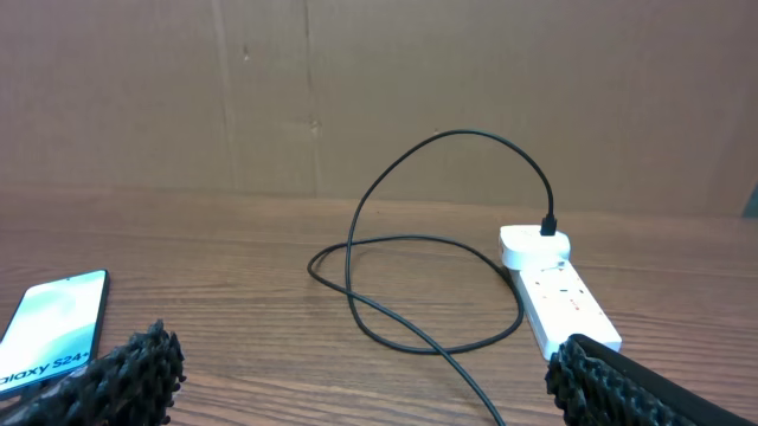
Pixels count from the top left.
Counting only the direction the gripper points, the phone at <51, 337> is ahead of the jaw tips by 0.190 m.
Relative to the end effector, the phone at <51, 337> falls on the left.
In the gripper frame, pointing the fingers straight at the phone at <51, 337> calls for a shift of 0.293 m to the left and 0.175 m down.
